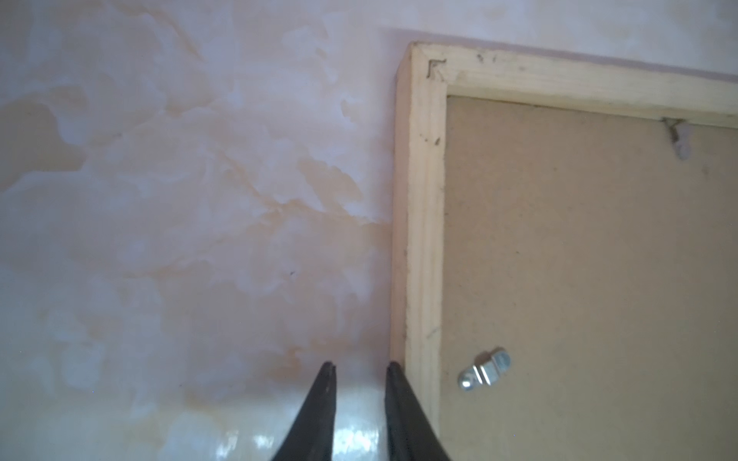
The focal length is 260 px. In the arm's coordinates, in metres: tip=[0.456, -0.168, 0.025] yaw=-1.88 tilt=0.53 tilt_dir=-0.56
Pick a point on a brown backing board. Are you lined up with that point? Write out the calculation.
Brown backing board: at (590, 241)
Going straight down, the gripper lands at: (352, 360)
Offset right in the image ≈ 0.104 m
Offset up in the image ≈ 0.047 m
Image right, in the arm's axes = (cos(yaw), sin(yaw)) = (cos(-1.88), sin(-1.88)) = (-0.304, -0.953)
Image up, in the arm's axes = (-sin(yaw), cos(yaw)) = (0.953, -0.304)
Move = offset right * image right + offset up * image up = 0.104 * (-0.304, -0.953) + 0.047 * (0.953, -0.304) = (0.013, -0.113) m
New position = tip + move = (0.456, -0.168) + (0.013, -0.113) = (0.469, -0.281) m
Length of the move = sqrt(0.013^2 + (-0.113)^2) = 0.114 m
Lined up (within 0.02 m)? 0.114 >= 0.02, so no
